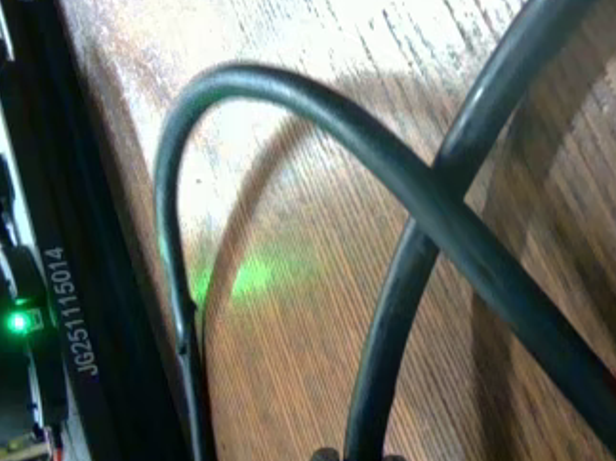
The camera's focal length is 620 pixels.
| the point at (x=390, y=433) camera depth | 4 inches |
| foreground pick, the point at (x=250, y=429) vs the point at (x=111, y=10) | the point at (x=250, y=429) |
| line length the point at (x=111, y=10) to the point at (x=275, y=408) | 5 inches |
| est. distance the point at (x=163, y=2) to the point at (x=390, y=433) | 5 inches |
| measured depth of the point at (x=163, y=2) | 7 inches |
